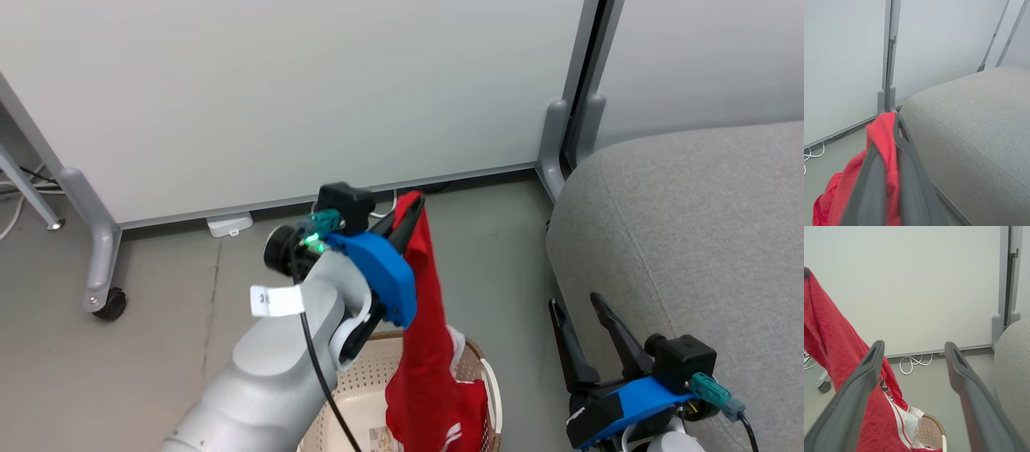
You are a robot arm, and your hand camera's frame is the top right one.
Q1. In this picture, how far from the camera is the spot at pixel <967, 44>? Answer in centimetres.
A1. Measured from the camera, the spot at pixel <967, 44> is 115.7 centimetres away.

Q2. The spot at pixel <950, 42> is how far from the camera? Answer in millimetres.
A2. In camera coordinates, the spot at pixel <950, 42> has a depth of 995 millimetres.

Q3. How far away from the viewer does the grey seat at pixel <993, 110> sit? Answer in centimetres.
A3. Along the camera's viewing axis, the grey seat at pixel <993, 110> is 54.2 centimetres out.

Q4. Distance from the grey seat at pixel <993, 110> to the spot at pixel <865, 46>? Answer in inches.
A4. The straight-line distance between the spot at pixel <865, 46> and the grey seat at pixel <993, 110> is 21.3 inches.

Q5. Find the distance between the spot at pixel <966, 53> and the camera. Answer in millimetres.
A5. The spot at pixel <966, 53> lies at roughly 1218 millimetres from the camera.

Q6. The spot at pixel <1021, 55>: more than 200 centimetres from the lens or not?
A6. No

